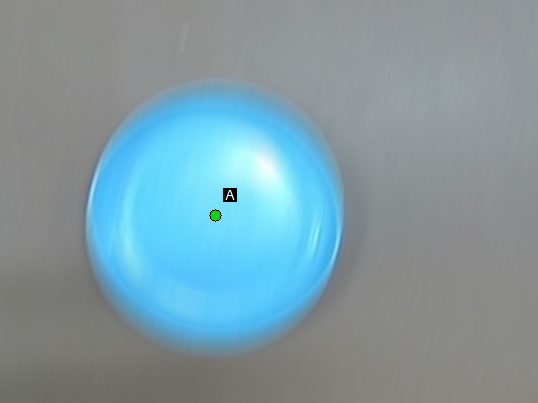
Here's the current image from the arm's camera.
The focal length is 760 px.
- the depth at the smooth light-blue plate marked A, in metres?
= 0.599
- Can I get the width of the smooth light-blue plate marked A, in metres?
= 0.198
